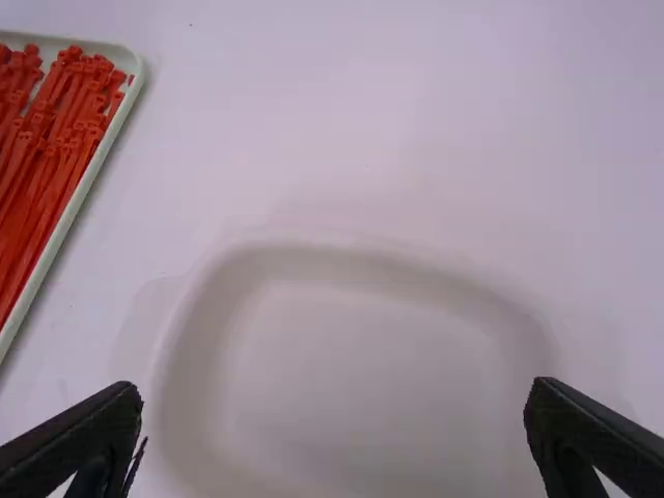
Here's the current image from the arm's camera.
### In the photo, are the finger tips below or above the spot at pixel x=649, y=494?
above

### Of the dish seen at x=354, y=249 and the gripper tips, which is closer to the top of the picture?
the dish seen at x=354, y=249

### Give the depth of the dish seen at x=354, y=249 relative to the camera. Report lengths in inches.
8 in

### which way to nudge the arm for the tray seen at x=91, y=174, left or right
left

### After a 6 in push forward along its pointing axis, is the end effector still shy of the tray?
yes

